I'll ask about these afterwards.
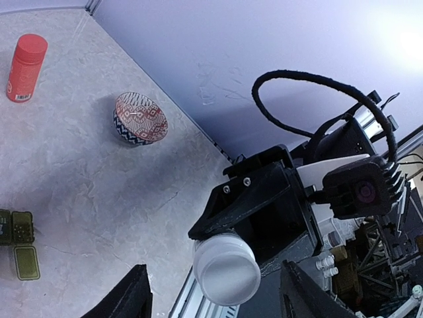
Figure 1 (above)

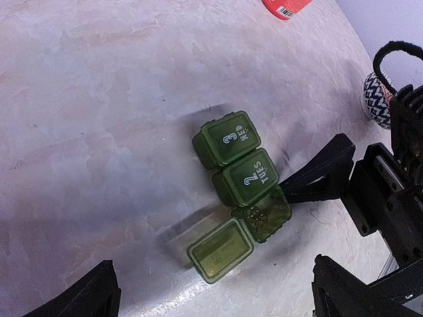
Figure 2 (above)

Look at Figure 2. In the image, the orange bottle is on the right.
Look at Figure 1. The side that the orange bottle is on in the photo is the left.
